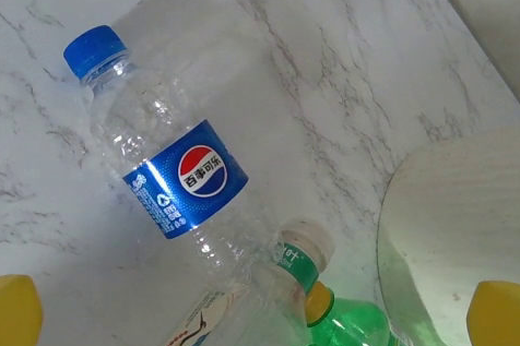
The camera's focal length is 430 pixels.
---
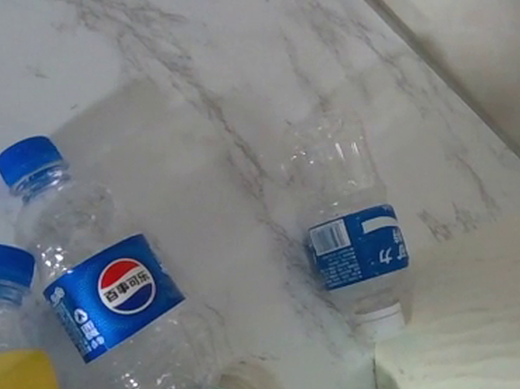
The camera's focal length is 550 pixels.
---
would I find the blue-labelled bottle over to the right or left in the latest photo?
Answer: right
